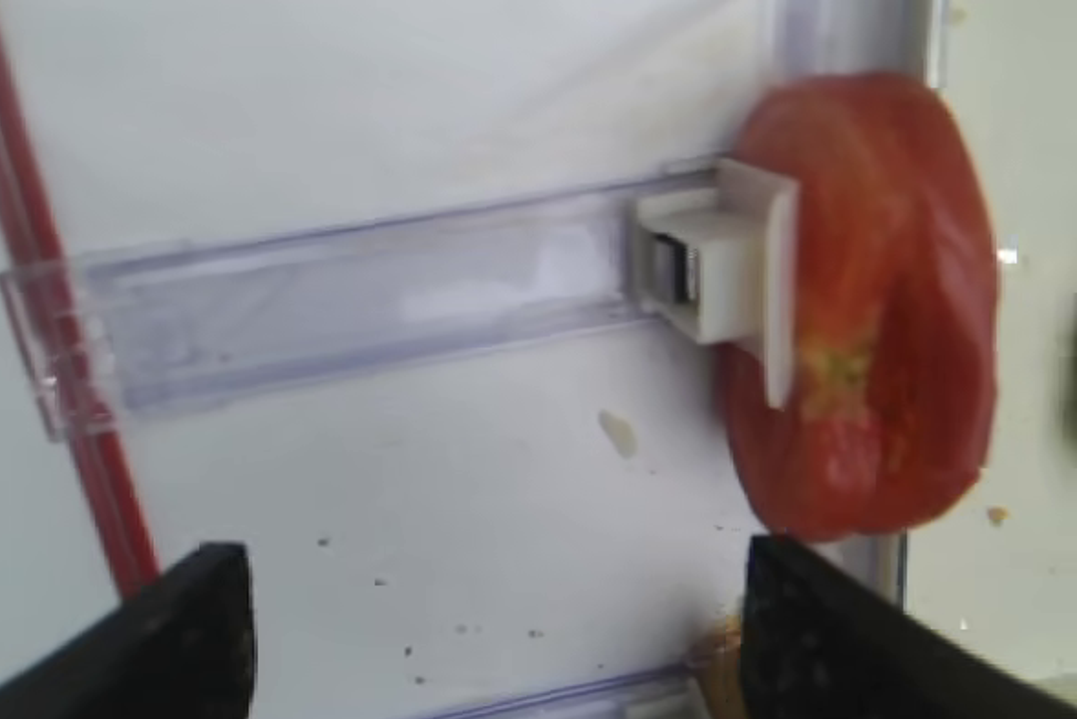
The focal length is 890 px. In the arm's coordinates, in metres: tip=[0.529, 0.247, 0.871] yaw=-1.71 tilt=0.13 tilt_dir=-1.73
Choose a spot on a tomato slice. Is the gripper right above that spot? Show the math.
Tomato slice: pixel (876, 447)
Spot straight below the gripper: (438, 363)
Offset right in the picture ~ 0.079 m
Offset up in the picture ~ -0.001 m
Picture right, in the arm's axes = (cos(yaw), sin(yaw)) = (cos(-1.71), sin(-1.71)) = (-0.139, -0.990)
Picture up, in the arm's axes = (-sin(yaw), cos(yaw)) = (0.990, -0.139)
Move = offset right * picture right + offset up * picture up = 0.079 * (-0.139, -0.990) + (-0.001) * (0.990, -0.139) = (-0.012, -0.078) m
Target = tip + move = (0.529, 0.247) + (-0.012, -0.078) = (0.517, 0.169) m
Length of the move = sqrt((-0.012)**2 + (-0.078)**2) = 0.079 m
Lined up (within 0.02 m)? 0.079 >= 0.02, so no
